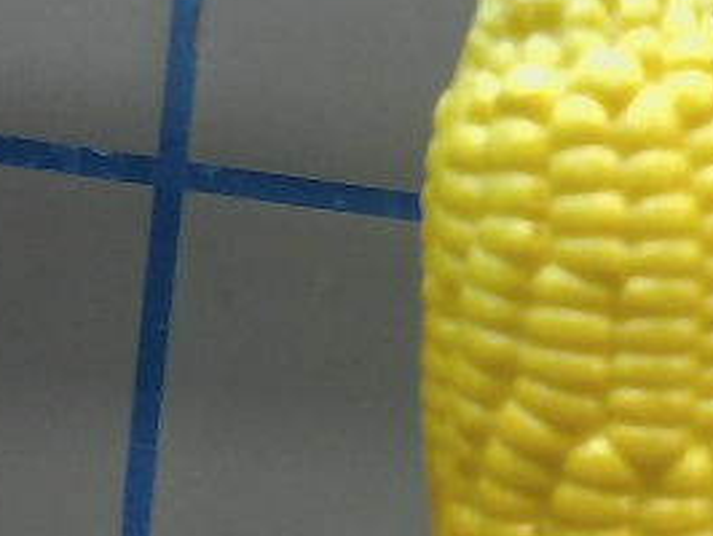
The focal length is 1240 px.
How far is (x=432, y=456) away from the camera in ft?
0.47

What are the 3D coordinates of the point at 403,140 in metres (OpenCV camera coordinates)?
(0.016, -0.043, 0.424)

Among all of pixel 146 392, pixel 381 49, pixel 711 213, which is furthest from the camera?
pixel 146 392

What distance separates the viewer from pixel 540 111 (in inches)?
4.87

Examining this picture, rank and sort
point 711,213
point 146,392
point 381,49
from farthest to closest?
point 146,392, point 381,49, point 711,213

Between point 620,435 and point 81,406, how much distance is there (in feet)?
1.14

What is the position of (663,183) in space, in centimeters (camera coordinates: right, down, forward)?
(3.1, -0.9, 12.2)

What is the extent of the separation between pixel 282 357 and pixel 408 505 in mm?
71

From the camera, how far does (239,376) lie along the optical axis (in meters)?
0.45

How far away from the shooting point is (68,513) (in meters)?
0.46

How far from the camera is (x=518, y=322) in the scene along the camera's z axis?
0.13 m

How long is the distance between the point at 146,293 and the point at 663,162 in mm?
335

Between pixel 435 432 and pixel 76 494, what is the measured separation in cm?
33.8

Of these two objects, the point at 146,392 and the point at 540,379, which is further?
the point at 146,392

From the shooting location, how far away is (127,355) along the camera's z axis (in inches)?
17.54

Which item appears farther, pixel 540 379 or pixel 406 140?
pixel 406 140

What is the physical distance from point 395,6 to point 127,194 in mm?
110

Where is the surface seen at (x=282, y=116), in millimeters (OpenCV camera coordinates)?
(-24, -51, 424)

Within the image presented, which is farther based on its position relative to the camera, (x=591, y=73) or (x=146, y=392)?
(x=146, y=392)

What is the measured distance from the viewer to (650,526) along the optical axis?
12.8 cm

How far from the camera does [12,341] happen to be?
44.6 centimetres

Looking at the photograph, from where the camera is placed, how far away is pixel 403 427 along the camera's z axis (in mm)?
447

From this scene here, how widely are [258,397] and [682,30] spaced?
0.34m
